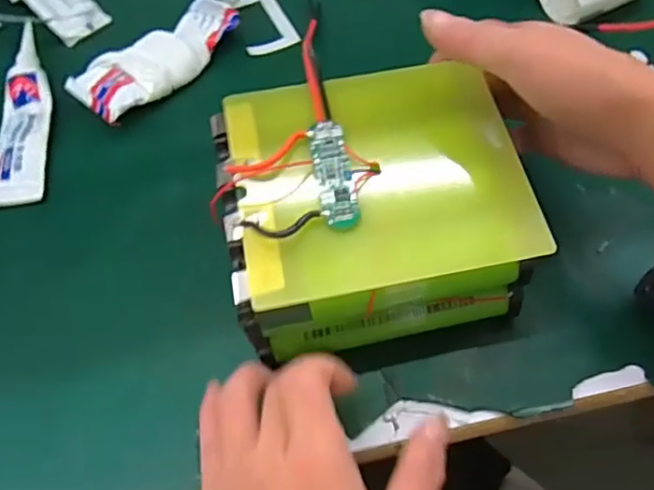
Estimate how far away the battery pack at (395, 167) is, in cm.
32.4
